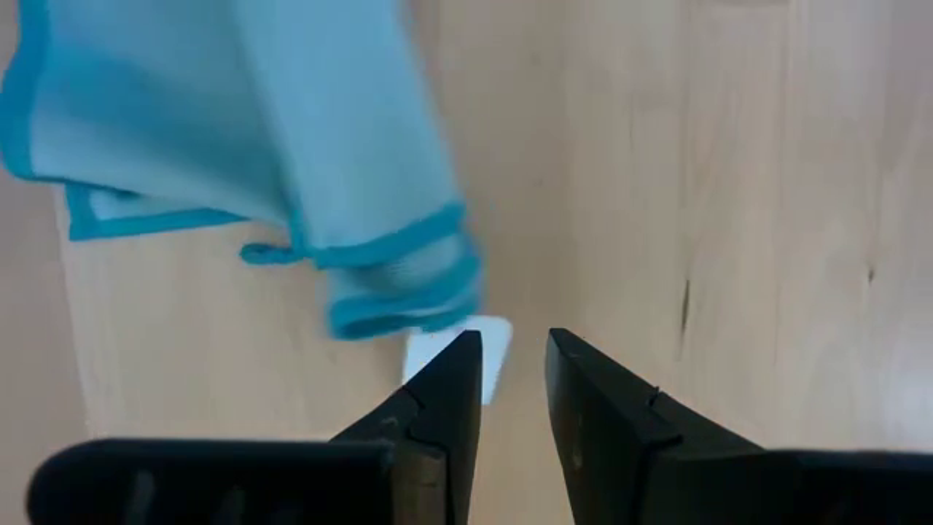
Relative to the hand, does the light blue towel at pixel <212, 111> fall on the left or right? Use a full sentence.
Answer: Measured against the claw, the light blue towel at pixel <212, 111> lies left.
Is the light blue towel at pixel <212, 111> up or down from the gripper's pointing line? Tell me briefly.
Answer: Move the gripper up.
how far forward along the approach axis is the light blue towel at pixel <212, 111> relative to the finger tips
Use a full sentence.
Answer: The forward distance from the fingertips along the gripper's axis to the light blue towel at pixel <212, 111> is 2.8 inches.
